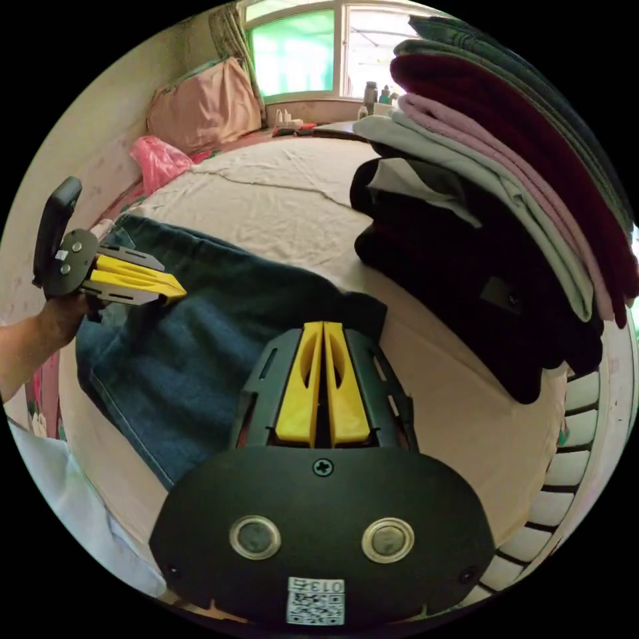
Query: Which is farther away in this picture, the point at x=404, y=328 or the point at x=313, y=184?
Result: The point at x=313, y=184.
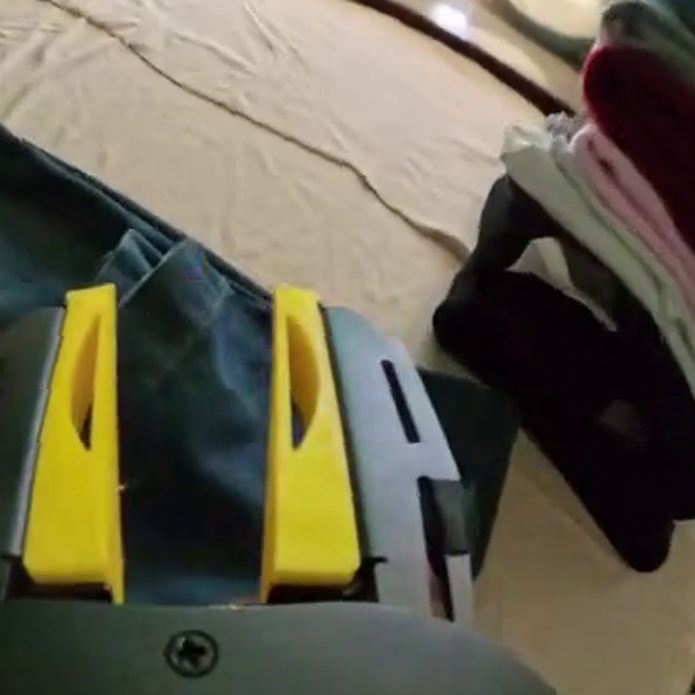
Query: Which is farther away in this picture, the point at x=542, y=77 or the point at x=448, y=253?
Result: The point at x=542, y=77.
